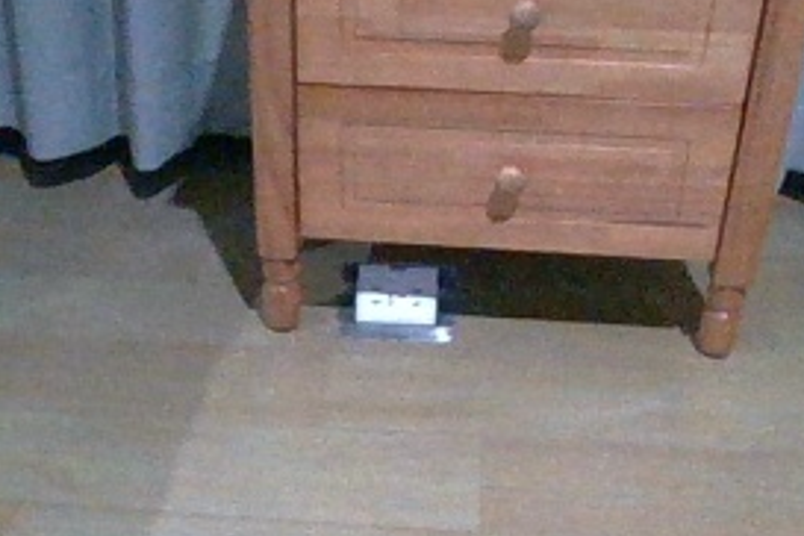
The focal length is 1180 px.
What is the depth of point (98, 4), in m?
1.265
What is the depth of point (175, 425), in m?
1.010
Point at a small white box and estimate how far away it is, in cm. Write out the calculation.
Pixel: (390, 293)
Endpoints: (357, 294), (437, 294)
Apparent size = 437 − 357 = 80 px
Physical size ≈ 7.6 cm
Distance from the camera = focal length × physical size / apparent size = 1180 × 7.6 / 80 = 112.1 cm
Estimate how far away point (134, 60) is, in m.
1.258
